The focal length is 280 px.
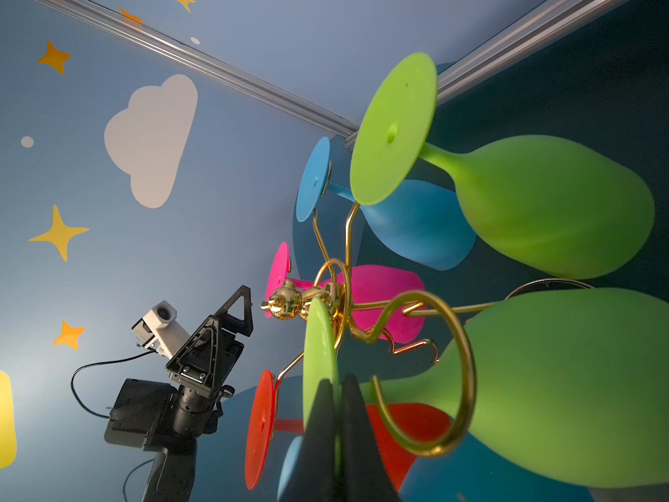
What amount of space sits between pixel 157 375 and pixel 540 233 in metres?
0.822

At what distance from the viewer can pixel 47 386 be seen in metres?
0.624

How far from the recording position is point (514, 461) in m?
0.129

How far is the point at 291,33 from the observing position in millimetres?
509

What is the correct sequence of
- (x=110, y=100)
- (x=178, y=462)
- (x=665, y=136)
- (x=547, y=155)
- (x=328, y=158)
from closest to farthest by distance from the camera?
1. (x=547, y=155)
2. (x=328, y=158)
3. (x=665, y=136)
4. (x=178, y=462)
5. (x=110, y=100)

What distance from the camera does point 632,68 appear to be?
0.993 feet

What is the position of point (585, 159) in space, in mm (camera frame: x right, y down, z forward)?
(142, -49, 157)

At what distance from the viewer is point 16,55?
54.7 cm

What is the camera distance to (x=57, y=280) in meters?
0.611

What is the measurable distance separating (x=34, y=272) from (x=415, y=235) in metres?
0.787

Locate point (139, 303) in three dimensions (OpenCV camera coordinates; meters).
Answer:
(-0.462, 0.114, 0.674)

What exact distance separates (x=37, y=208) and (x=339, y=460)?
824mm

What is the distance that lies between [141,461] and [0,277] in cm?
49.1

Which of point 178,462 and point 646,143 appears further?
point 178,462

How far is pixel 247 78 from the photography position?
0.688 metres

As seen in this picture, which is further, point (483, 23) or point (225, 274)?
point (225, 274)

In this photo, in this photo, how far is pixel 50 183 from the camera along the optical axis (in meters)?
0.589
